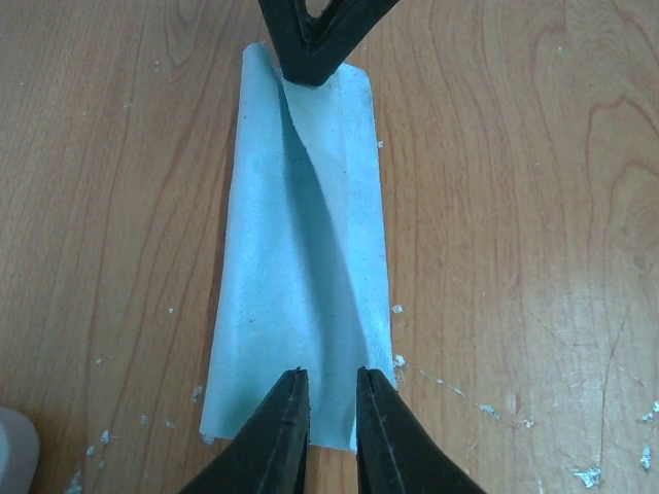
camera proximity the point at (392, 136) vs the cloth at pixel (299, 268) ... the cloth at pixel (299, 268)
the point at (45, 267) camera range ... 14.9cm
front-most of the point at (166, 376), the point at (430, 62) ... the point at (166, 376)
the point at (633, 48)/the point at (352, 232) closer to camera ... the point at (352, 232)
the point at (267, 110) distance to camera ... 14.9cm
